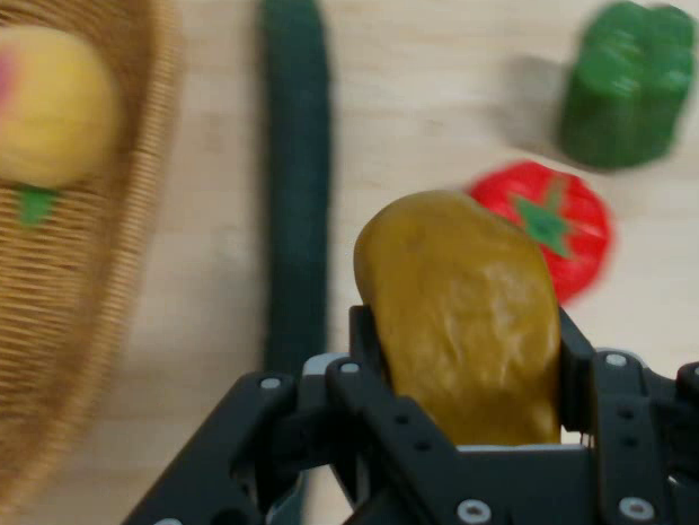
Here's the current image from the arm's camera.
Between the spot at (40, 482) and the potato at (463, 314), the distance is 7.8 inches.
Of the two, the cucumber at (294, 194) and the potato at (463, 314), the one nearest the camera is the potato.
In this image, the depth of the spot at (327, 480) is roughly 13.4 inches.
The distance between the lens and the spot at (651, 146) is 14.0 inches.
As for the spot at (40, 482) and the spot at (624, 507), the farther away is the spot at (40, 482).
Taking depth into account, the cucumber at (294, 194) and the spot at (549, 372) are 8.2 inches apart.
Along the camera's viewing axis, the spot at (549, 372) is 6.3 inches out.
From the viewpoint of this photo, the spot at (226, 264) is 14.4 inches away.
